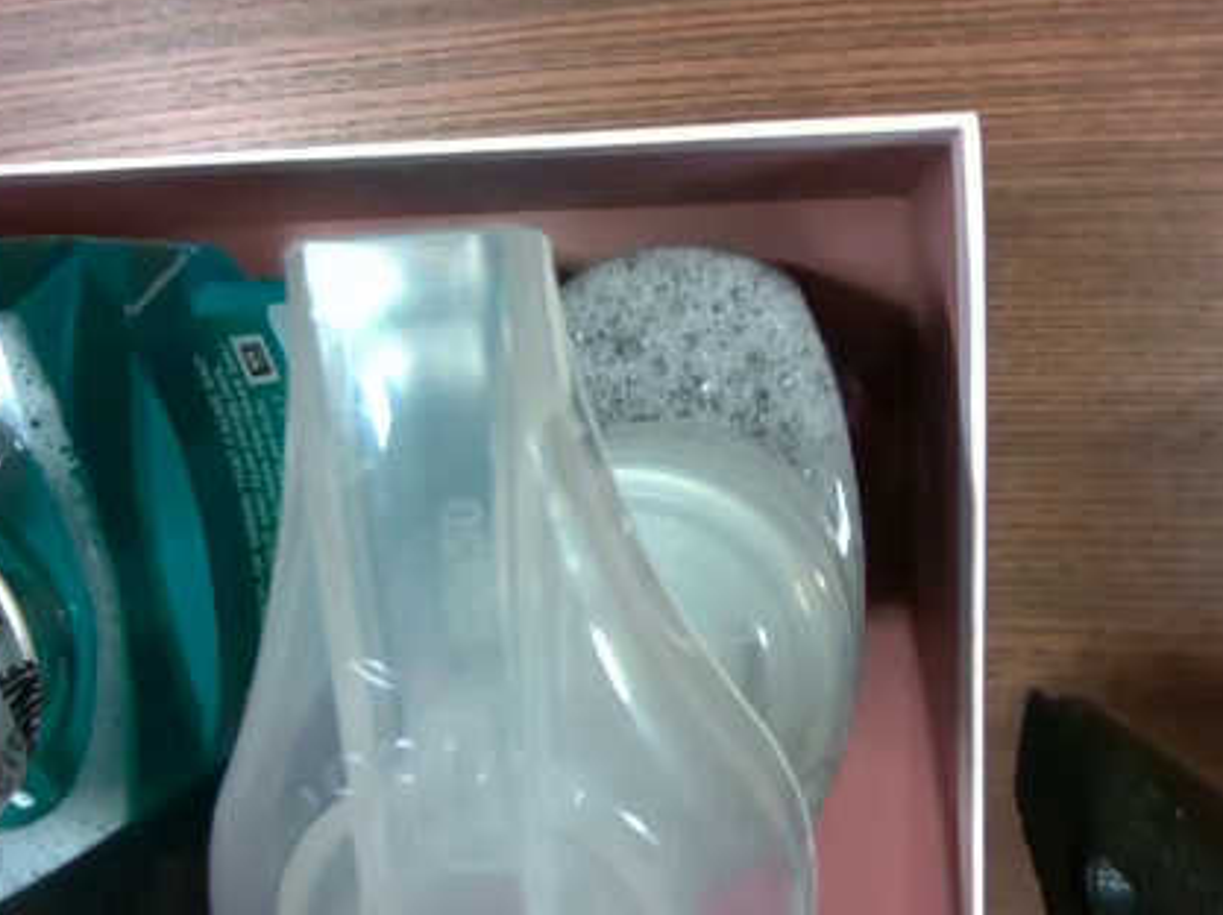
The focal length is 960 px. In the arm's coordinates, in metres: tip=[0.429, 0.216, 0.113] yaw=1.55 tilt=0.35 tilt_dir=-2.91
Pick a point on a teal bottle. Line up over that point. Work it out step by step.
Teal bottle: at (57, 403)
Going straight down, the gripper lands at: (772, 490)
Gap right in the picture ~ -0.063 m
Gap up in the picture ~ 0.033 m
Picture right, in the arm's axes = (cos(yaw), sin(yaw)) = (cos(1.55), sin(1.55)) = (0.021, 1.000)
Picture up, in the arm's axes = (-sin(yaw), cos(yaw)) = (-1.000, 0.021)
Move = gap right * picture right + gap up * picture up = -0.063 * (0.021, 1.000) + 0.033 * (-1.000, 0.021) = (-0.034, -0.062) m
Target = tip + move = (0.429, 0.216) + (-0.034, -0.062) = (0.395, 0.154) m
Distance to move = sqrt((-0.034)**2 + (-0.062)**2) = 0.071 m
Already lined up (within 0.02 m)? 0.071 >= 0.02, so no
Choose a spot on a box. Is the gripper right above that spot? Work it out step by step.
Box: at (884, 250)
Going straight down, the gripper lands at: (772, 490)
Gap right in the picture ~ 0.024 m
Gap up in the picture ~ 0.055 m
Picture right, in the arm's axes = (cos(yaw), sin(yaw)) = (cos(1.55), sin(1.55)) = (0.021, 1.000)
Picture up, in the arm's axes = (-sin(yaw), cos(yaw)) = (-1.000, 0.021)
Move = gap right * picture right + gap up * picture up = 0.024 * (0.021, 1.000) + 0.055 * (-1.000, 0.021) = (-0.054, 0.025) m
Target = tip + move = (0.429, 0.216) + (-0.054, 0.025) = (0.375, 0.241) m
Distance to move = sqrt((-0.054)**2 + 0.025**2) = 0.060 m
Lined up (within 0.02 m)? 0.060 >= 0.02, so no
